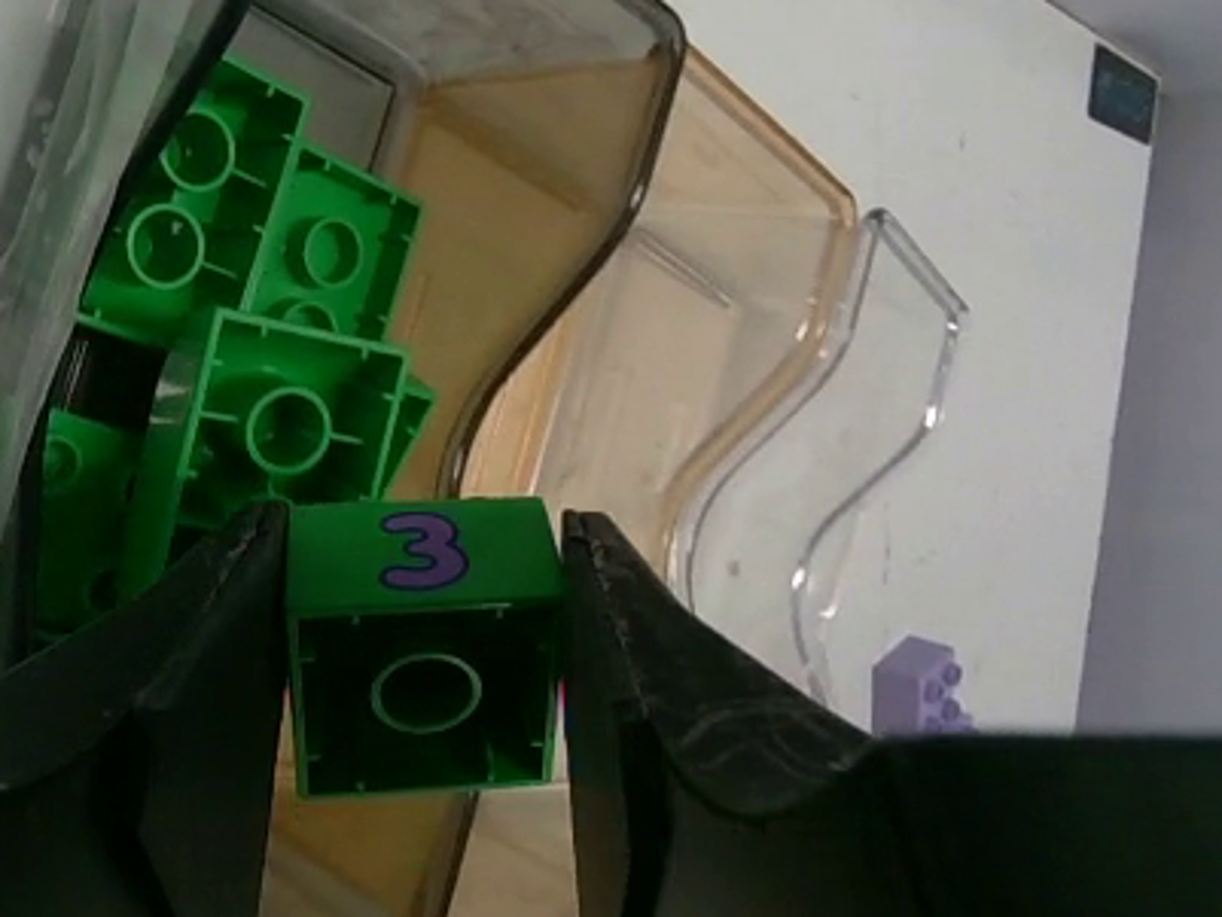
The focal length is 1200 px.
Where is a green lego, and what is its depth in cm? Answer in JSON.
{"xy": [422, 604], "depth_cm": 13.0}
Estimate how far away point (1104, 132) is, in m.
0.573
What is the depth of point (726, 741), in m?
0.077
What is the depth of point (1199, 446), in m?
0.671
